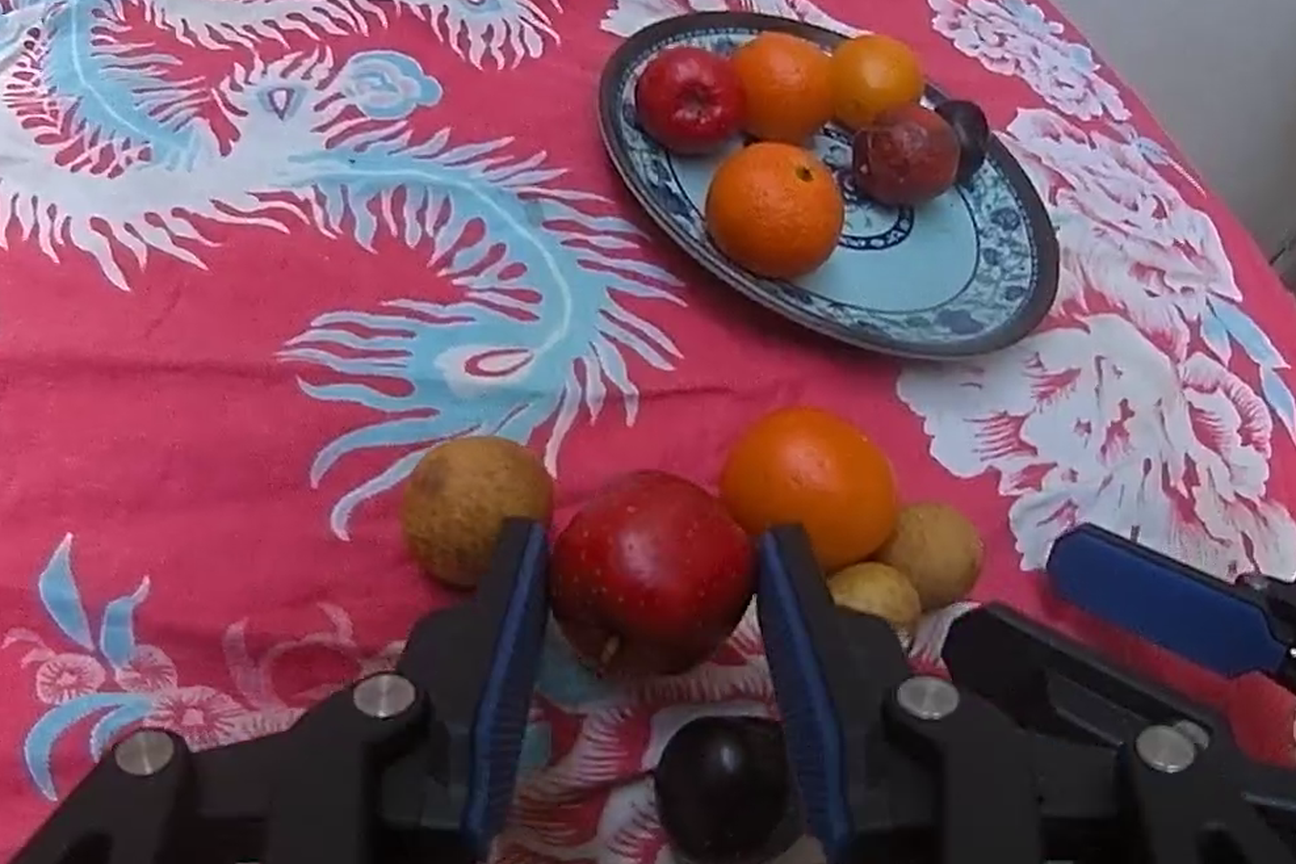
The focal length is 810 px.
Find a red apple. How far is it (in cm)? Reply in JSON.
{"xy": [651, 584], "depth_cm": 11.0}
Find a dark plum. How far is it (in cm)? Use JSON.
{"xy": [718, 785], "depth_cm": 10.6}
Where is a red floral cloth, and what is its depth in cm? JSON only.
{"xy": [154, 255], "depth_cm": 16.2}
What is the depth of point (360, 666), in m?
0.122
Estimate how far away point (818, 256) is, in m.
0.191
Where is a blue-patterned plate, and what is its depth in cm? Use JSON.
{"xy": [955, 294], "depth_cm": 21.9}
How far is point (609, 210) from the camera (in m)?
0.207
